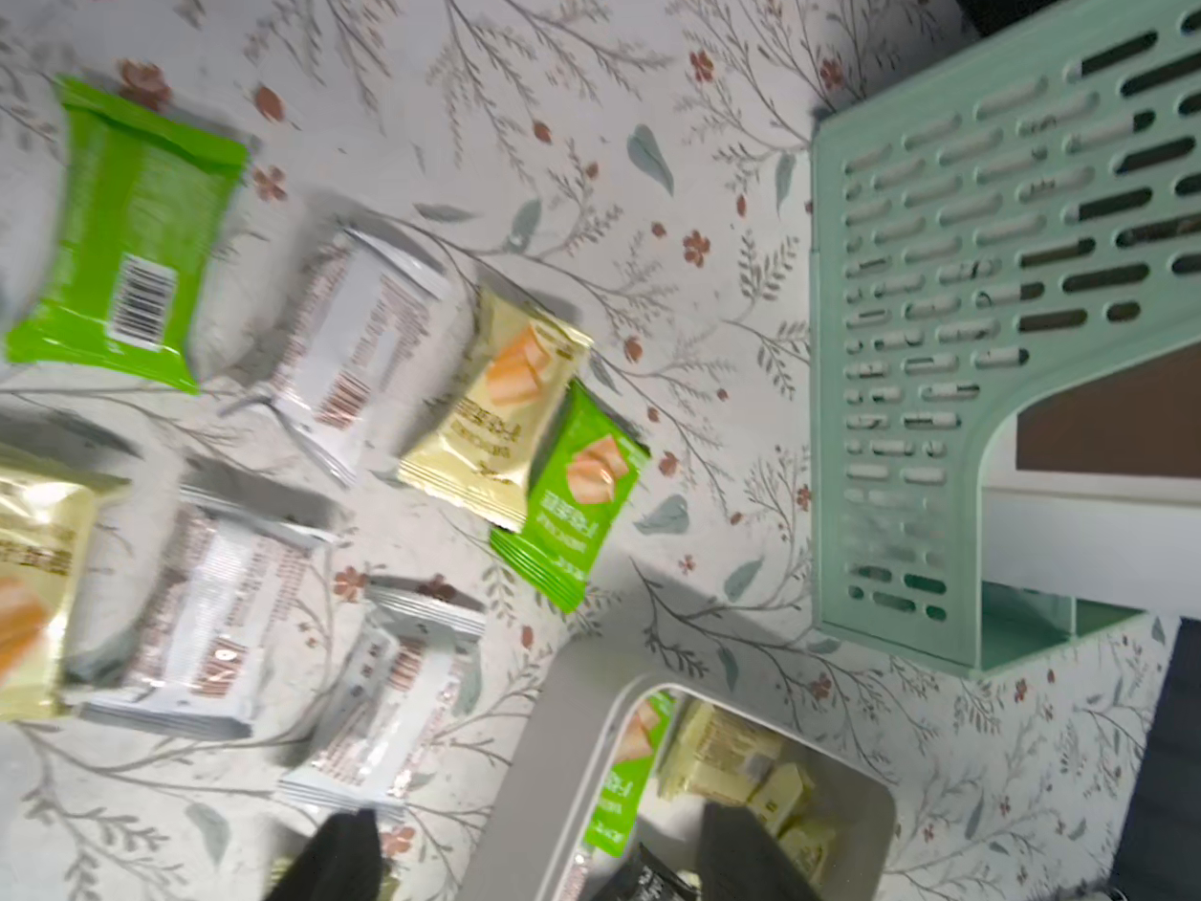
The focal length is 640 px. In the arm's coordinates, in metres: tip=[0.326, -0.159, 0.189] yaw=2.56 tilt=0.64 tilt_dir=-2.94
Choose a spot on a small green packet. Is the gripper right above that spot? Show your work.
Small green packet: pixel (152, 176)
Spot straight below the gripper: (321, 601)
Offset right in the picture ~ -0.053 m
Offset up in the picture ~ 0.137 m
Picture right, in the arm's axes = (cos(yaw), sin(yaw)) = (cos(2.56), sin(2.56)) = (-0.836, 0.549)
Picture up, in the arm's axes = (-sin(yaw), cos(yaw)) = (-0.549, -0.836)
Move = offset right * picture right + offset up * picture up = -0.053 * (-0.836, 0.549) + 0.137 * (-0.549, -0.836) = (-0.031, -0.144) m
New position = tip + move = (0.326, -0.159) + (-0.031, -0.144) = (0.295, -0.303) m
Length of the move = sqrt((-0.031)**2 + (-0.144)**2) = 0.147 m
Lined up (within 0.02 m)? 0.147 >= 0.02, so no
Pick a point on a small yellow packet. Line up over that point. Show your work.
Small yellow packet: pixel (11, 511)
Spot straight below the gripper: (321, 601)
Offset right in the picture ~ -0.091 m
Offset up in the picture ~ 0.038 m
Picture right, in the arm's axes = (cos(yaw), sin(yaw)) = (cos(2.56), sin(2.56)) = (-0.836, 0.549)
Picture up, in the arm's axes = (-sin(yaw), cos(yaw)) = (-0.549, -0.836)
Move = offset right * picture right + offset up * picture up = -0.091 * (-0.836, 0.549) + 0.038 * (-0.549, -0.836) = (0.055, -0.082) m
New position = tip + move = (0.326, -0.159) + (0.055, -0.082) = (0.381, -0.241) m
Length of the move = sqrt(0.055**2 + (-0.082)**2) = 0.099 m
Lined up before moving (within 0.02 m)? 0.099 >= 0.02, so no
